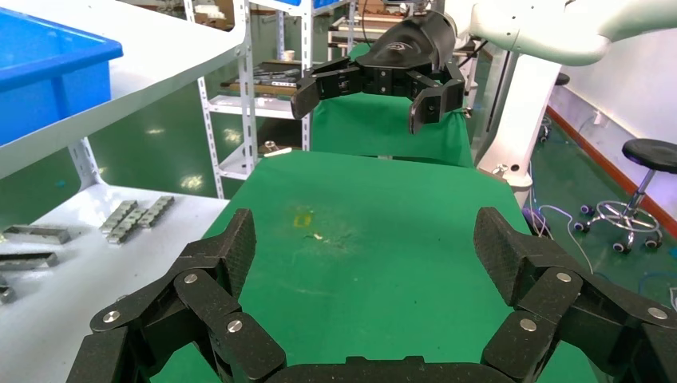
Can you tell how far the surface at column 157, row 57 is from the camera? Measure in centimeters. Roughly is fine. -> Approximately 53 cm.
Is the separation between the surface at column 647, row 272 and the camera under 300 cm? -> yes
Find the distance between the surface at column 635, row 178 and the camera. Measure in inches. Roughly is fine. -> It's roughly 97 in from the lens.
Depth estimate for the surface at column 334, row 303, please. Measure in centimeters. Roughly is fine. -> The surface at column 334, row 303 sits about 50 cm away.
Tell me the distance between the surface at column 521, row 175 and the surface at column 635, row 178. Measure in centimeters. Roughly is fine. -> Looks like 137 cm.
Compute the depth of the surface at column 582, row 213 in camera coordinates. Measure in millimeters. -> Looks like 2224 mm.
